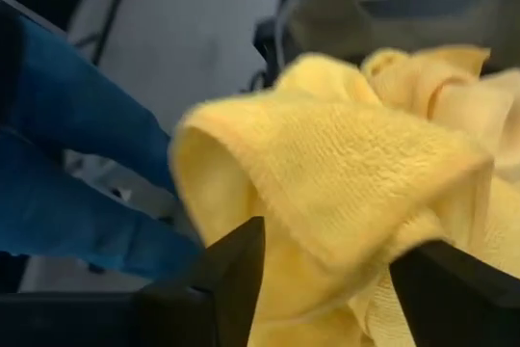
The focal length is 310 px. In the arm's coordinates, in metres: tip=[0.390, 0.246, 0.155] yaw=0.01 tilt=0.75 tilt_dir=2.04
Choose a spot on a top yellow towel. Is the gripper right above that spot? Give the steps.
Top yellow towel: pixel (307, 145)
Spot straight below the gripper: (329, 228)
Gap right in the picture ≈ 0.000 m
Gap up in the picture ≈ 0.023 m
Picture right, in the arm's axes = (cos(yaw), sin(yaw)) = (cos(0.01), sin(0.01)) = (1.000, 0.010)
Picture up, in the arm's axes = (-sin(yaw), cos(yaw)) = (-0.010, 1.000)
Move = gap right × picture right + gap up × picture up = 0.000 × (1.000, 0.010) + 0.023 × (-0.010, 1.000) = (0.000, 0.023) m
New position = tip + move = (0.390, 0.246) + (0.000, 0.023) = (0.390, 0.269) m
Distance to move = √(0.000² + 0.023²) = 0.023 m
Lined up (within 0.02 m)? 0.023 ≥ 0.02, so no
